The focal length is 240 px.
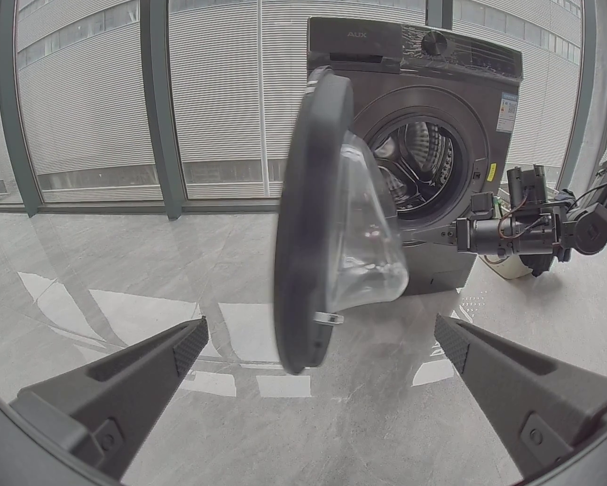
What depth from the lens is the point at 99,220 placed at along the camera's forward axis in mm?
1337

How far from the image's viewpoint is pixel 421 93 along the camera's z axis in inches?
18.17

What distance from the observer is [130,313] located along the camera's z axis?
0.78m

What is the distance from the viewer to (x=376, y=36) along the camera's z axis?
394 mm

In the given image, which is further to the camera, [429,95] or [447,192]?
[447,192]

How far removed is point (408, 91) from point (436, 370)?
2.415ft

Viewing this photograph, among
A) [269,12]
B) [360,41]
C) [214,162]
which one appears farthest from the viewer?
[214,162]

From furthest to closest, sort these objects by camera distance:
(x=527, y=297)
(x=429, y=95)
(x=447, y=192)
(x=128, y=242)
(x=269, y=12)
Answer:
(x=128, y=242) → (x=269, y=12) → (x=527, y=297) → (x=447, y=192) → (x=429, y=95)

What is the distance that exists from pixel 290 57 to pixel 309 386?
1344 mm

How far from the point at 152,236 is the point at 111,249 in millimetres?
231

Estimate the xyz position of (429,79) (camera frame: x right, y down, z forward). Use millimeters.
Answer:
(291, -367, 439)

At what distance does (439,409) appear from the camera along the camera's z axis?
1.700 feet

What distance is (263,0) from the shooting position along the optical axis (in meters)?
0.82

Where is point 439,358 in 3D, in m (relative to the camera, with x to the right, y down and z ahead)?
(0.386, 0.351, 0.636)

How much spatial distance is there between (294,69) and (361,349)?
123.7cm

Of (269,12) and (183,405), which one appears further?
(269,12)

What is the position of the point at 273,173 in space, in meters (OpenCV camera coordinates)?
(-0.175, -0.390, 1.352)

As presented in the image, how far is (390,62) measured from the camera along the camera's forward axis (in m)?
0.42

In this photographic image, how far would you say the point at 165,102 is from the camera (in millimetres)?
1065

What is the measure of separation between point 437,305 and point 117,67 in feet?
6.45

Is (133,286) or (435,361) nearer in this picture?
(435,361)

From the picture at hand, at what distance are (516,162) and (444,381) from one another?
5.456 feet

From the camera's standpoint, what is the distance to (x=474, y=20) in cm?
82.0
